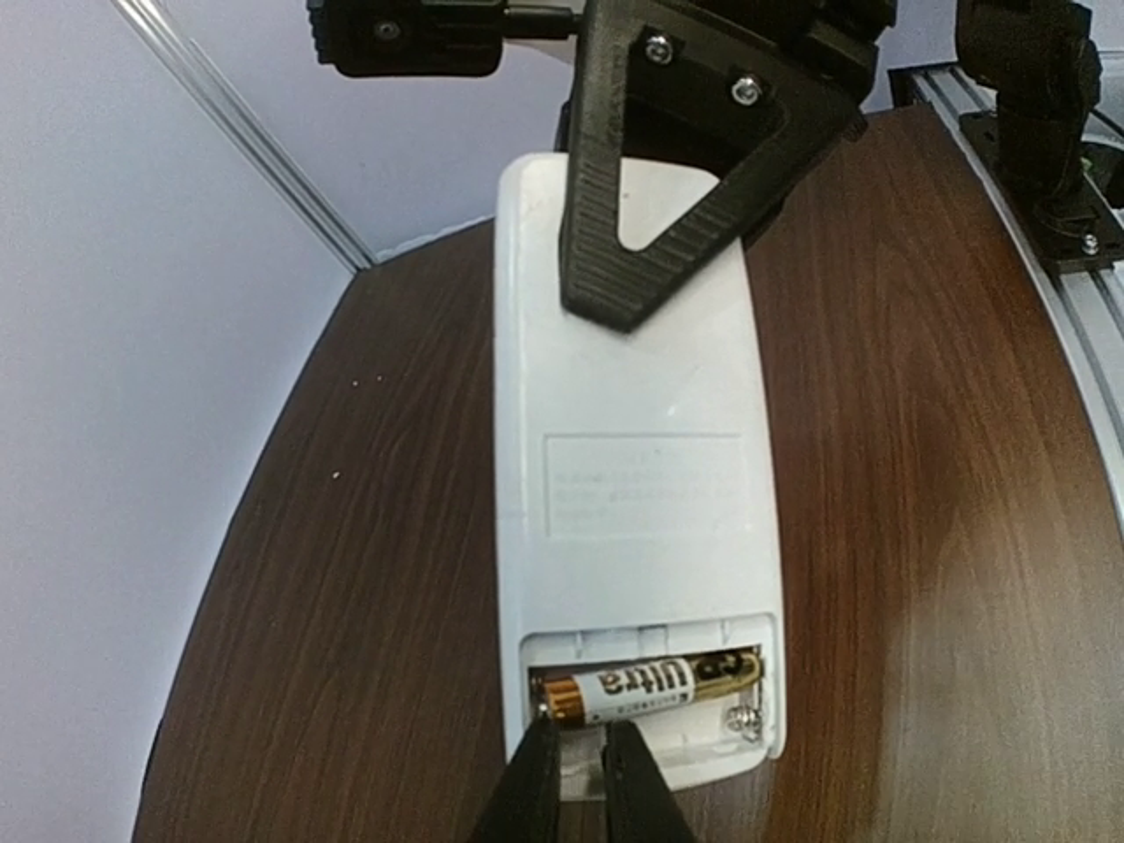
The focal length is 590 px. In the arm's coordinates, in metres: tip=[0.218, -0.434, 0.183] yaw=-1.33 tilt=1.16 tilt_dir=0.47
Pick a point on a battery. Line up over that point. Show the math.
Battery: pixel (594, 698)
Going straight down, the gripper lands at: (585, 745)
Gap right in the image ≈ 0.004 m
Gap up in the image ≈ 0.007 m
Image right, in the arm's axes = (cos(yaw), sin(yaw)) = (cos(-1.33), sin(-1.33)) = (0.238, -0.971)
Image up, in the arm's axes = (-sin(yaw), cos(yaw)) = (0.971, 0.238)
Move = gap right × image right + gap up × image up = 0.004 × (0.238, -0.971) + 0.007 × (0.971, 0.238) = (0.008, -0.002) m
Goal = tip + move = (0.218, -0.434) + (0.008, -0.002) = (0.226, -0.436) m
Distance to move = √(0.008² + (-0.002)²) = 0.008 m
Lined up before the move (within 0.02 m)? 0.008 < 0.02, so yes
